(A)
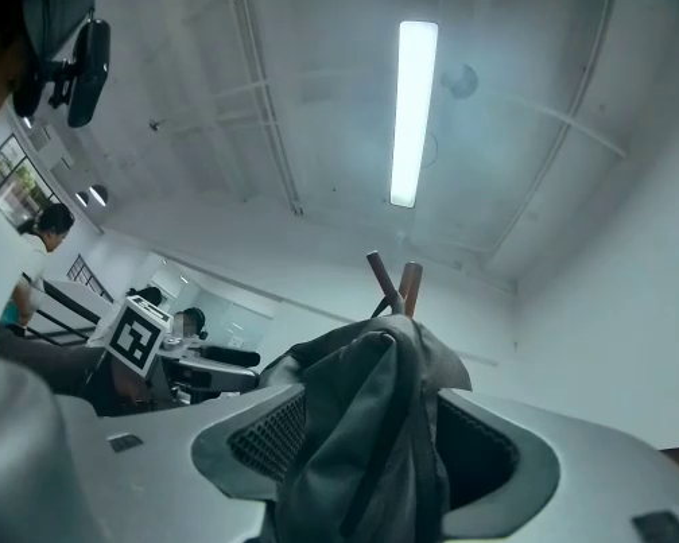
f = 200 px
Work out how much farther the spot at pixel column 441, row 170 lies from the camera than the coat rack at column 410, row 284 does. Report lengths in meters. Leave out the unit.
1.22
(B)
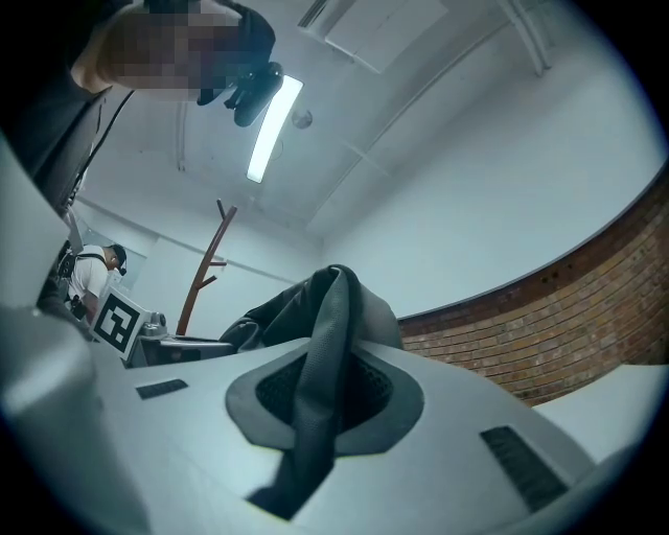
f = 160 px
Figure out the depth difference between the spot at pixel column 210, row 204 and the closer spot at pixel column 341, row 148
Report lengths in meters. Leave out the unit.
0.36
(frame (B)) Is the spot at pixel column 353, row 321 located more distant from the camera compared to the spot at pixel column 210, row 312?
Nope.
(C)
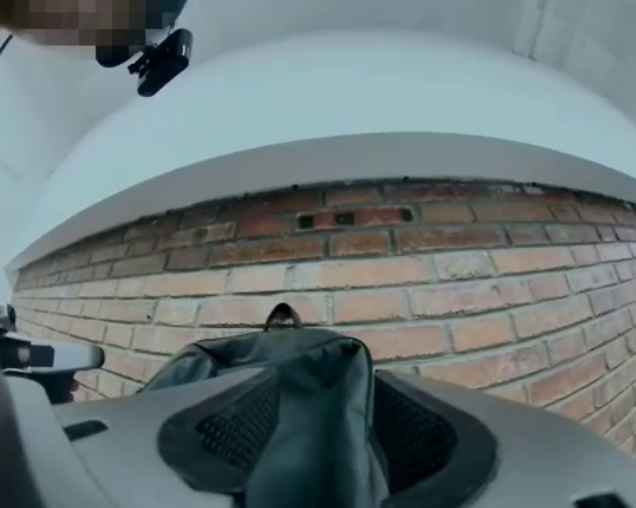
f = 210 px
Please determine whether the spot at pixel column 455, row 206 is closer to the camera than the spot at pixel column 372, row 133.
Nope.
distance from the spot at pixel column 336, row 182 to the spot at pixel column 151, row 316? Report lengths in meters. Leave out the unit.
0.48
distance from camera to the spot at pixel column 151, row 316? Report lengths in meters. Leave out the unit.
0.36
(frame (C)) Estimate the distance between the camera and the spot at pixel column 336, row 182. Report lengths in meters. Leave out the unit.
0.44
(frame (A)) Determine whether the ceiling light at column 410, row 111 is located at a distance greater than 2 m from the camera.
Nope.
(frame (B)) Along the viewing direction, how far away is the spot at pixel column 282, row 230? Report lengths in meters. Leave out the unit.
2.61
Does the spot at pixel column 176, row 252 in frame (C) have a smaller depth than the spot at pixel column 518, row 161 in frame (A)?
Yep.
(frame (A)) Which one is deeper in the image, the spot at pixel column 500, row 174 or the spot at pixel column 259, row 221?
spot at pixel column 259, row 221
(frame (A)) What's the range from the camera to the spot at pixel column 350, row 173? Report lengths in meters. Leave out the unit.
2.12
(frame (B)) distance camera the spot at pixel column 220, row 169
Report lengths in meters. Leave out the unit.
2.05
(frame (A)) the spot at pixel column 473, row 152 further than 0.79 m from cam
Yep.
